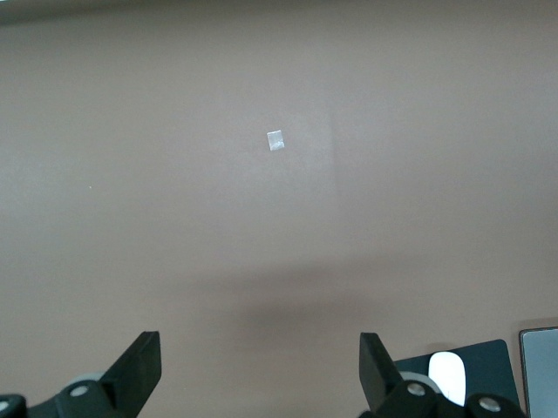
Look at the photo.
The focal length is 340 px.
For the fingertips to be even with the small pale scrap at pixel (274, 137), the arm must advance 0.408 meters.
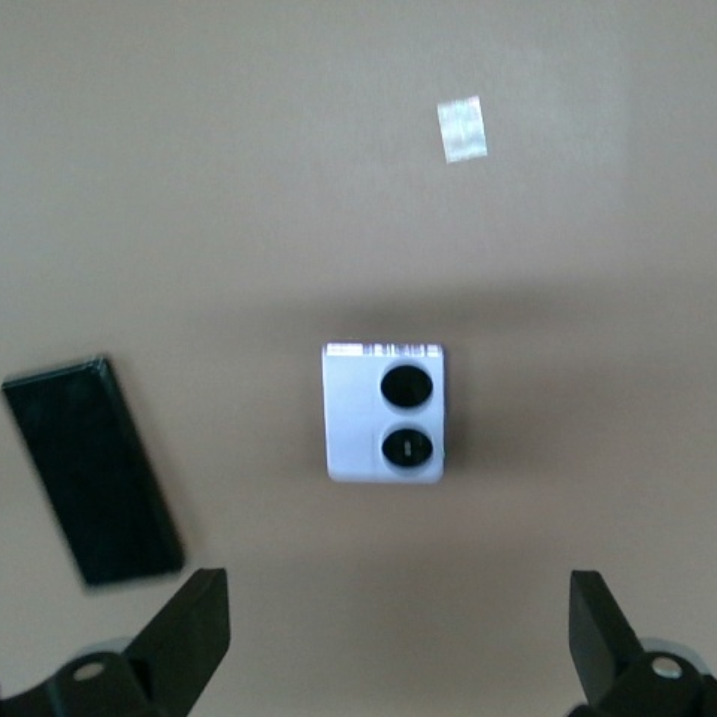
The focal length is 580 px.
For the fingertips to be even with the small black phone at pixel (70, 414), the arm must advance 0.205 meters.
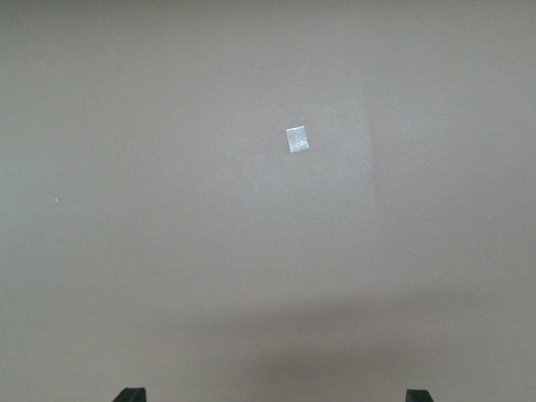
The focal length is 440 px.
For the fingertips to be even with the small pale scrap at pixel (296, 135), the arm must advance 0.407 meters.
